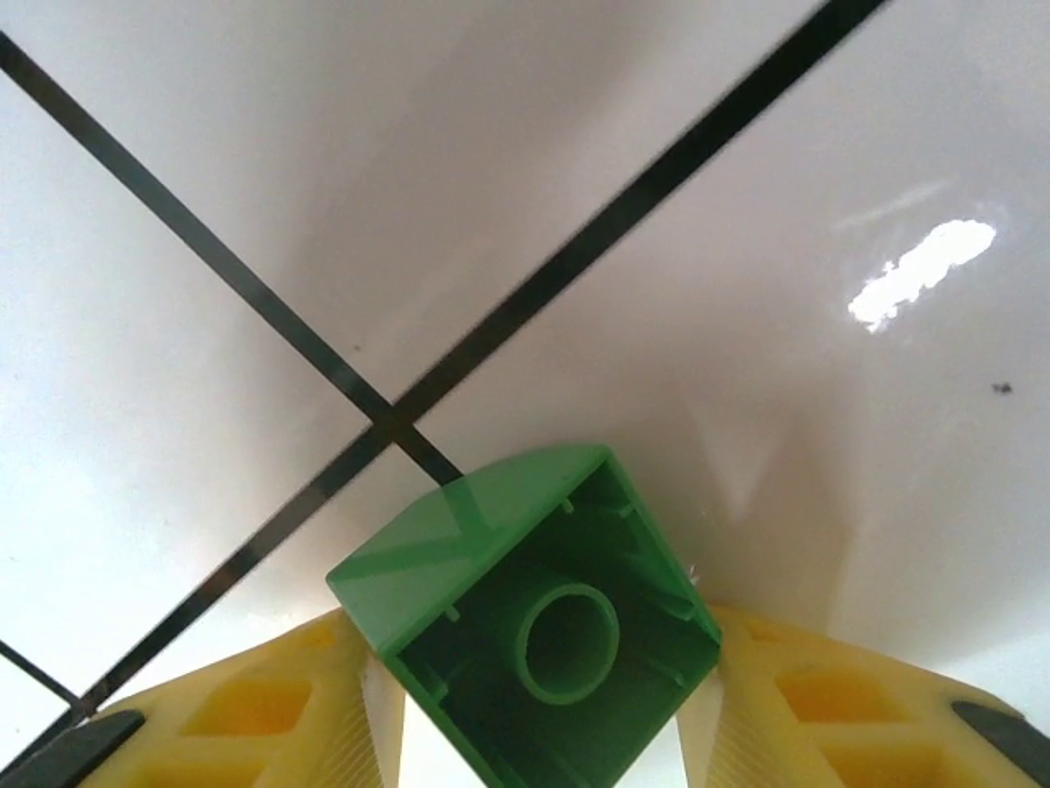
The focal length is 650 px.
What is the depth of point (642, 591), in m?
0.08
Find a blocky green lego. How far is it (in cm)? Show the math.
Pixel: (527, 600)
Edges: (446, 487), (638, 753)
Apparent span = sqrt((638 - 446)^2 + (753 - 487)^2) = 328 px
Actual span ≈ 3.9 cm
Distance = focal length * actual span / apparent span = 650 * 3.9 / 328 = 7.7 cm
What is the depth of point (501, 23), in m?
0.06
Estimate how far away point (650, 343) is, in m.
0.07
